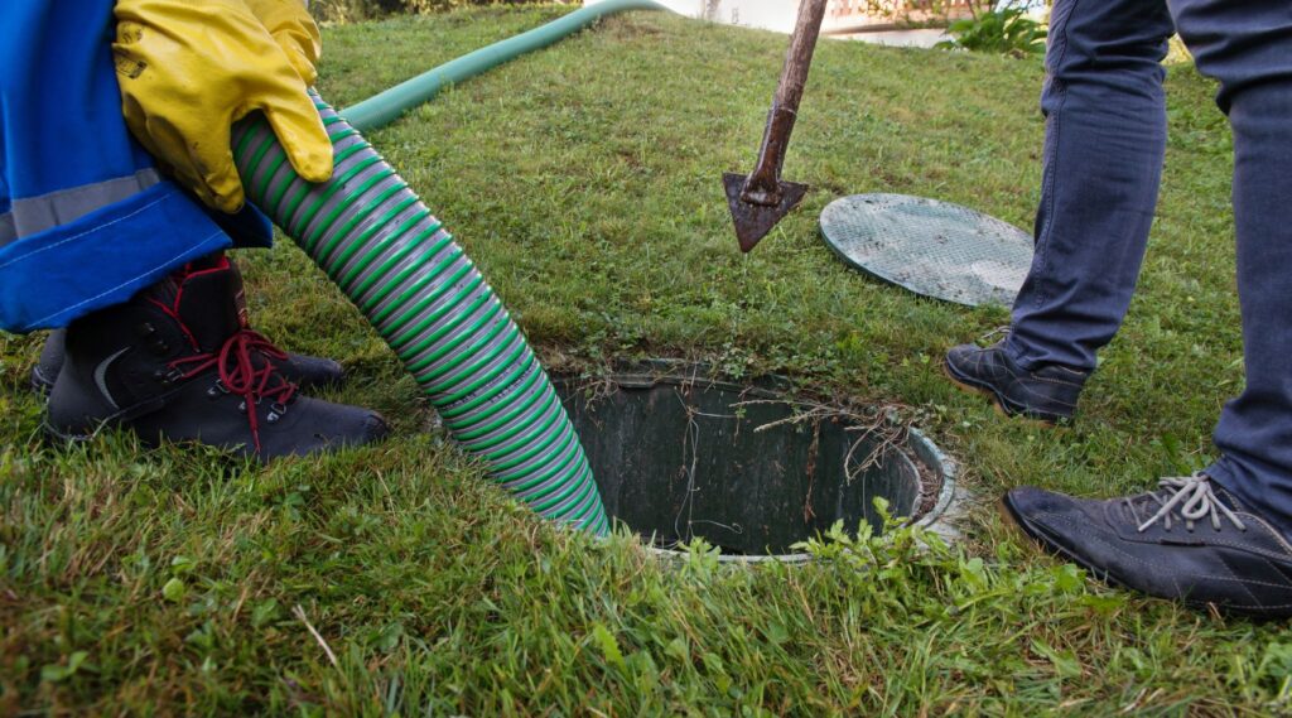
distance camera to the black work boot at (193, 375): 94.1 centimetres
approx. length of the black work boot at (193, 375): 31.9 centimetres
sensor-to-grey sneaker at (1016, 382) distance: 119.0 centimetres
